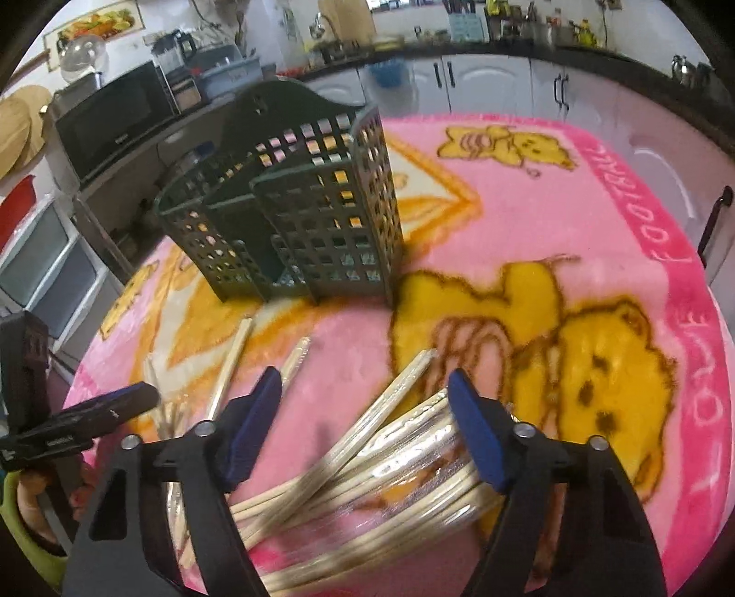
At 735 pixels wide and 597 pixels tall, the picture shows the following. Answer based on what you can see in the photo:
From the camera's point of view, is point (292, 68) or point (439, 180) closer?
point (439, 180)

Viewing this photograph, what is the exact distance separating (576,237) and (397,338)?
18.2 centimetres

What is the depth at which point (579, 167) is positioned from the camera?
263 mm

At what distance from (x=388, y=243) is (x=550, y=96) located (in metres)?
1.092

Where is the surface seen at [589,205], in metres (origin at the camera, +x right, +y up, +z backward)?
(0.235, 0.101, -0.213)

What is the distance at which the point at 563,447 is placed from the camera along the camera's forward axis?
0.208ft

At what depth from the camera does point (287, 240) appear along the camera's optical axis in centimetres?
17.2

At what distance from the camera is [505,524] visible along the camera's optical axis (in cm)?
4.1

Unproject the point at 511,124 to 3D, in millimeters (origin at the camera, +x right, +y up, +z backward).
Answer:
(272, 326, -393)

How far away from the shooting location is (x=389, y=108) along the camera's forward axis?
1.148 meters

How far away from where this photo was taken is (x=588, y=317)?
14.3 centimetres

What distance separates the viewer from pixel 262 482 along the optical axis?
5.23 inches

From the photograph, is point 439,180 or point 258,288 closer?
point 258,288

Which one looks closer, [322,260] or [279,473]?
[279,473]

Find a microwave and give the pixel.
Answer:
(115, 120)

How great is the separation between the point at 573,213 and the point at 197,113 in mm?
1189

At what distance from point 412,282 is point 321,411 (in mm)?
107

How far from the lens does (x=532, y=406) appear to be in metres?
0.126
